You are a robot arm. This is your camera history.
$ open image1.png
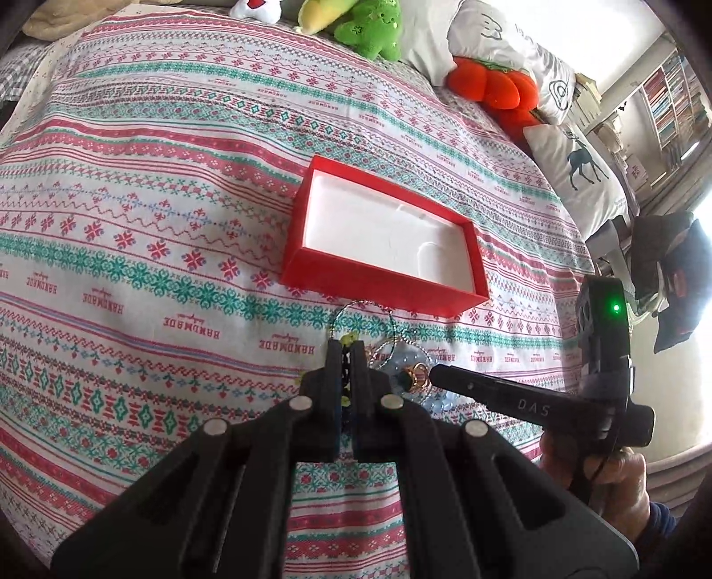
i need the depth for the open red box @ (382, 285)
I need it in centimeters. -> 20.5
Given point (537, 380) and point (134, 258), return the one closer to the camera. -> point (134, 258)
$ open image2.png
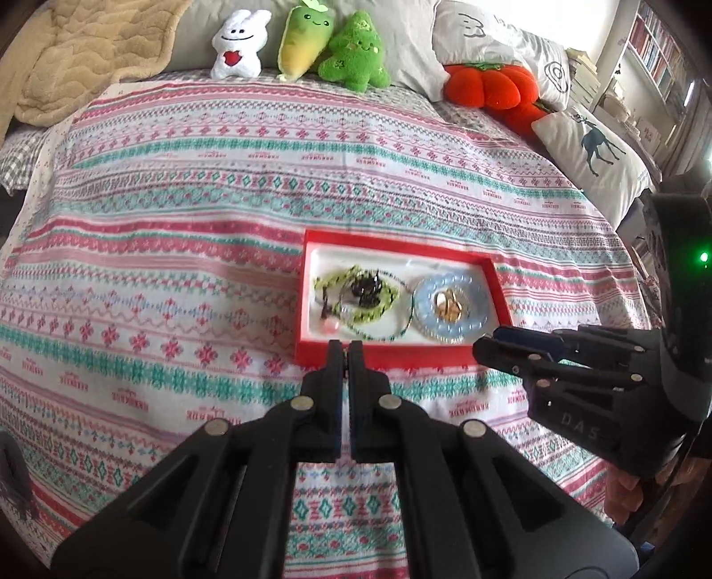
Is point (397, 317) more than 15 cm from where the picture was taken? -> Yes.
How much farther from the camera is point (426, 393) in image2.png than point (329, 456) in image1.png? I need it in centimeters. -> 14.3
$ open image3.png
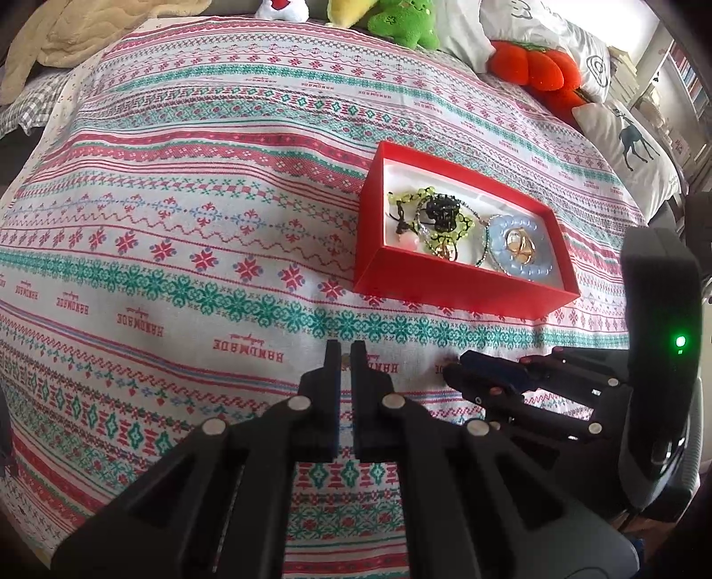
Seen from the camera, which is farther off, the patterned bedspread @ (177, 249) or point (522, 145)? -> point (522, 145)
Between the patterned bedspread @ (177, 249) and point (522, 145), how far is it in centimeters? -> 45.6
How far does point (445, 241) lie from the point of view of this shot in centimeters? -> 16.7
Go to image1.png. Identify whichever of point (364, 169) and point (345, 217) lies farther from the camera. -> point (364, 169)
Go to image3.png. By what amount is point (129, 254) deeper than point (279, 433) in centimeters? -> 6.7
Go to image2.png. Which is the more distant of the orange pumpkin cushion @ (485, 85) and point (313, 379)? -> orange pumpkin cushion @ (485, 85)
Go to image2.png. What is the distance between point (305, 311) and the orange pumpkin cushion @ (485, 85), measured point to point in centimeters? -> 79.3
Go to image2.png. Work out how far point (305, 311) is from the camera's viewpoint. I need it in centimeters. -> 18.3
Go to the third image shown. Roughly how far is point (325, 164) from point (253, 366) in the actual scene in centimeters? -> 16.4
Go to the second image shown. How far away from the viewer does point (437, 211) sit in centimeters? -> 32.9
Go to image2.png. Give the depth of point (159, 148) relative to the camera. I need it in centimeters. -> 28.8
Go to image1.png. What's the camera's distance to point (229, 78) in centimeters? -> 26.5
